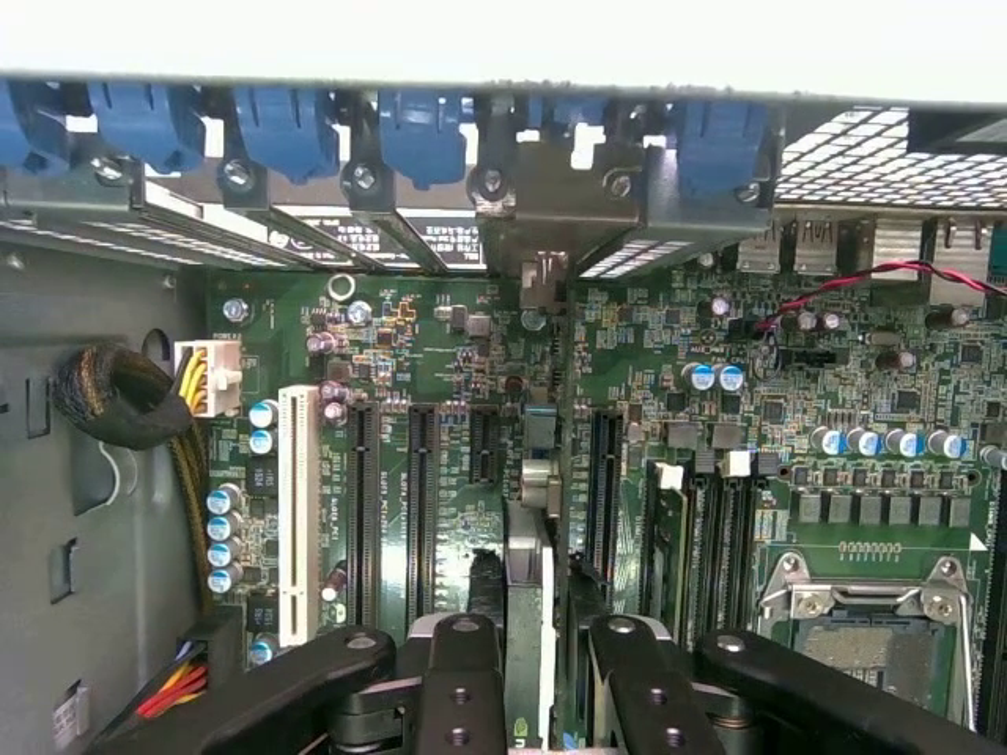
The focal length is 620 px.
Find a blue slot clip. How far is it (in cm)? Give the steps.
Position in the image: (425, 136)
Edges: (379, 138), (464, 138)
Size in pixels = 464 - 379 = 85 px
Physical size ~ 1.2 cm
Distance = focal length * physical size / size in pixels = 620 * 1.2 / 85 = 8.8 cm
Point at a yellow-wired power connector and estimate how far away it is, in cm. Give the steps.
Position in the image: (210, 378)
Edges: (206, 341), (211, 418)
Size in pixels = sqrt((211 - 206)**2 + (418 - 341)**2) = 77 px
Physical size ~ 2.3 cm
Distance = focal length * physical size / size in pixels = 620 * 2.3 / 77 = 18.5 cm
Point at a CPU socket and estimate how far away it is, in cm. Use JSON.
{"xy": [864, 637], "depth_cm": 21.6}
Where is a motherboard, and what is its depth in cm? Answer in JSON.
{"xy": [472, 362], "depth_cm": 20.9}
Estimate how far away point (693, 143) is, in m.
0.085
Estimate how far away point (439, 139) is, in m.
0.086
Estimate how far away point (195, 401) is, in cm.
18.2
